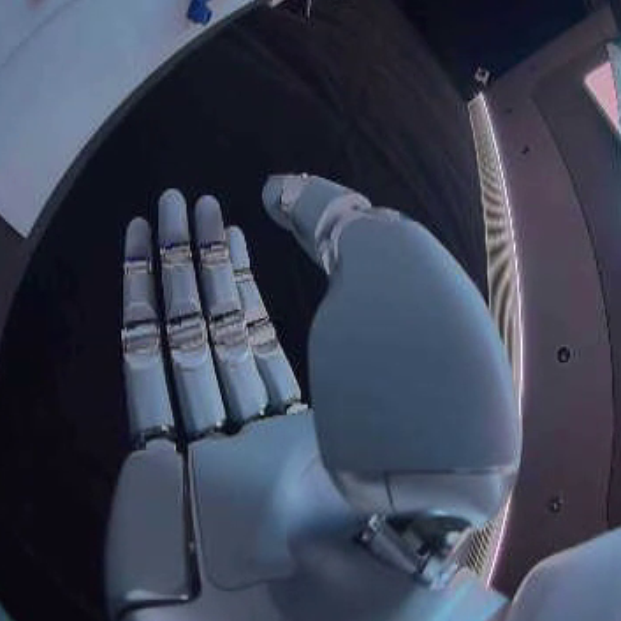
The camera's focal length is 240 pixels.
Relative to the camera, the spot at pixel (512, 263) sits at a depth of 1356 mm.
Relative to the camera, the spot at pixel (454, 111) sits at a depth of 1586 mm.
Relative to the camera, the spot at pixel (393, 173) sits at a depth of 905 mm.
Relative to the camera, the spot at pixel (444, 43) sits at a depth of 1471 mm.
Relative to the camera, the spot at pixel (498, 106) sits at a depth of 1551 mm.
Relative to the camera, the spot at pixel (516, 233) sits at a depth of 1359 mm.
